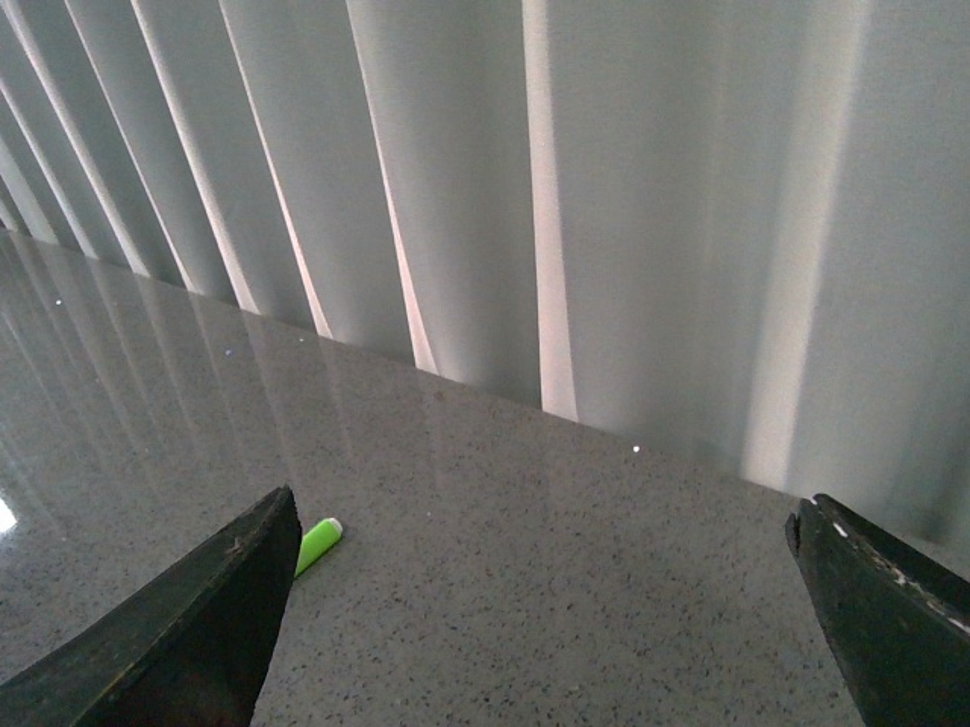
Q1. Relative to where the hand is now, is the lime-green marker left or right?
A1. Left!

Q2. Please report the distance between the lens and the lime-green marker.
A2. About 38.4 cm from the camera.

